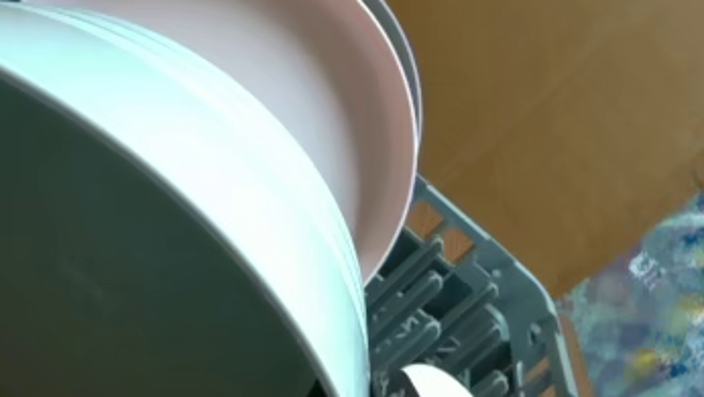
Looking at the spot at column 613, row 180 and the spot at column 70, row 90, what sits nearer the lens is the spot at column 70, row 90.
The range from the camera to the spot at column 72, row 391 is 0.141 m.
From where the picture was taken, the spot at column 501, row 332 is about 0.531 m away.
The camera sees the spot at column 601, row 233 at a depth of 0.827 m.
The spot at column 503, row 257 appears at a camera distance of 0.532 m.
A straight line from the spot at column 601, row 233 to the spot at column 613, row 180 would be 0.072 m long.
Taking depth into account, the spot at column 501, row 332 and the spot at column 503, row 257 are 0.060 m apart.
